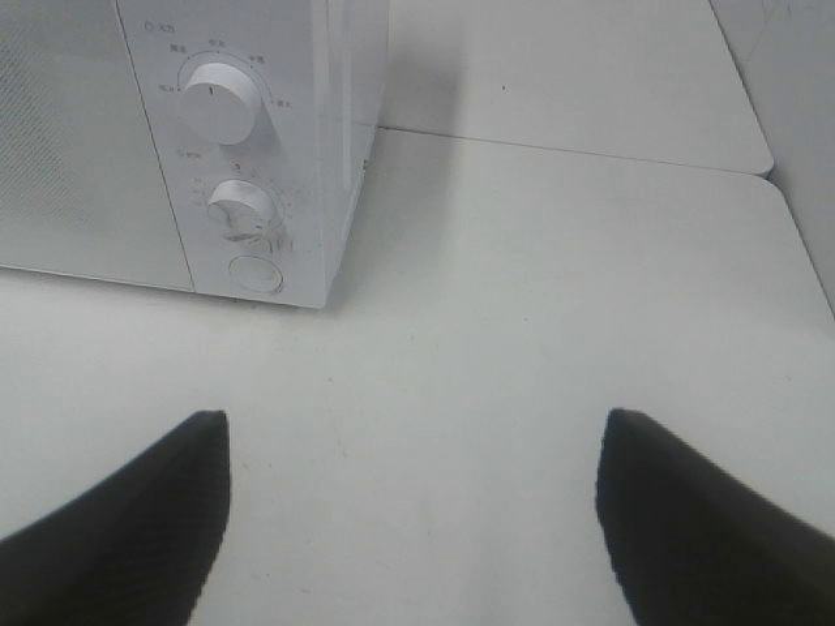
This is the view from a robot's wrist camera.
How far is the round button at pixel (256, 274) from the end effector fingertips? 33.6 cm
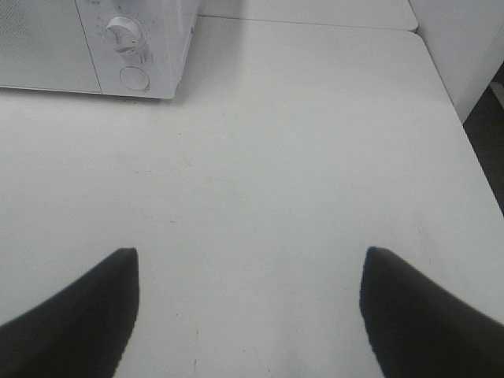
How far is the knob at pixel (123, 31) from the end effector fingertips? 38.1 cm
